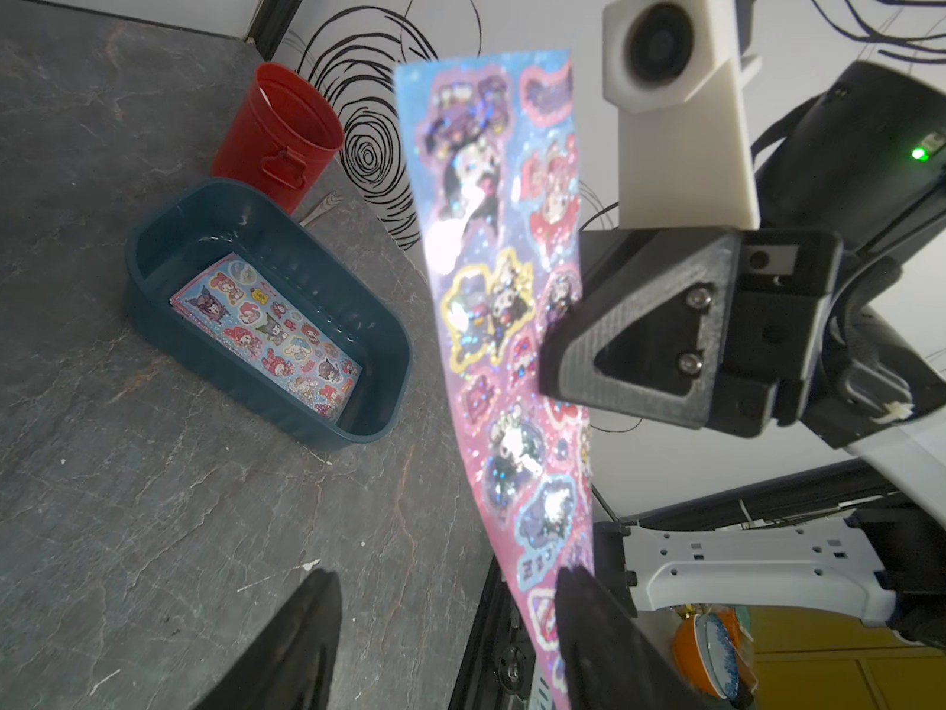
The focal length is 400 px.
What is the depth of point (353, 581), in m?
0.35
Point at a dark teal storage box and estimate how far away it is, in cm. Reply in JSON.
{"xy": [223, 218], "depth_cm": 37.9}
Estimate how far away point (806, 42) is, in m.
0.42
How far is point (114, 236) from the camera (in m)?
0.33
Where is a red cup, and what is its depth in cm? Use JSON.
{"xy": [282, 141], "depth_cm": 37.8}
